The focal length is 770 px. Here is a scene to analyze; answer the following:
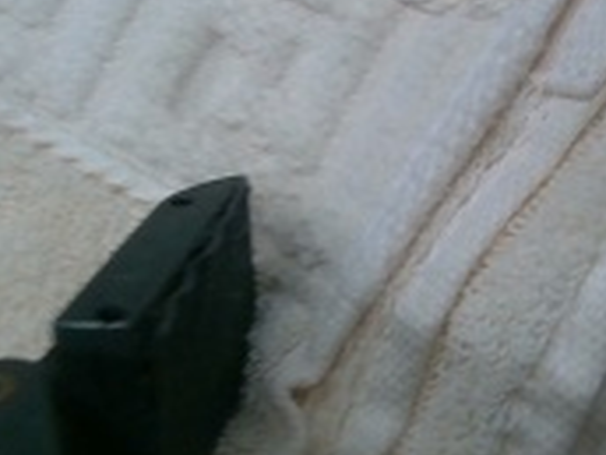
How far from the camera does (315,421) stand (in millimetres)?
75

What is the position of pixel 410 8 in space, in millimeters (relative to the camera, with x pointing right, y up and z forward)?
(13, 27, 92)

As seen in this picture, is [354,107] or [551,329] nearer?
[551,329]

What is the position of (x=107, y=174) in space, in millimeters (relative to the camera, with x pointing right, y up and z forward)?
(-22, 6, 91)

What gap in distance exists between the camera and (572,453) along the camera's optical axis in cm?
6.6

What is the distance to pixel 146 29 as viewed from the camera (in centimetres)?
10.9

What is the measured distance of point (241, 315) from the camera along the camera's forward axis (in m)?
0.080

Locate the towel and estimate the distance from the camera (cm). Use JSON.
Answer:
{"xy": [255, 114], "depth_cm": 8.5}

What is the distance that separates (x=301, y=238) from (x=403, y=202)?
12 mm

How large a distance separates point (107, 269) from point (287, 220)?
1.8cm

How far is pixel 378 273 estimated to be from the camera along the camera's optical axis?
73 mm

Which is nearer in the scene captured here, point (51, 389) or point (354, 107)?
point (51, 389)

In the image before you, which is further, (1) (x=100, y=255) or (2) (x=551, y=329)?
(1) (x=100, y=255)

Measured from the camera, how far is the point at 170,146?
91 mm

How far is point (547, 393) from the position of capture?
0.063 m

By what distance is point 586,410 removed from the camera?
0.063 metres

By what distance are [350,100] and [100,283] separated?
0.036 meters
